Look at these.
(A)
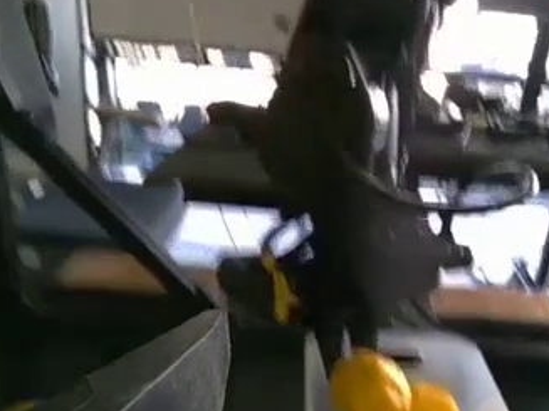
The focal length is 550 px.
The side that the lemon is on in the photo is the right.
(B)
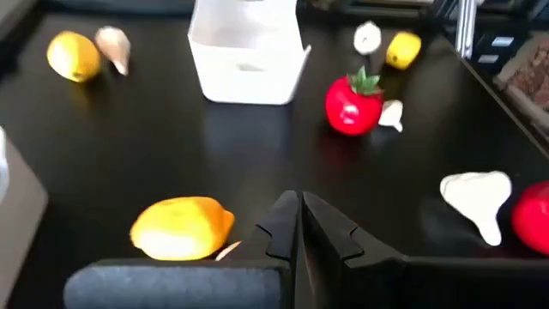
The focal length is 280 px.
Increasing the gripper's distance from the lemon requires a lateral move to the right.
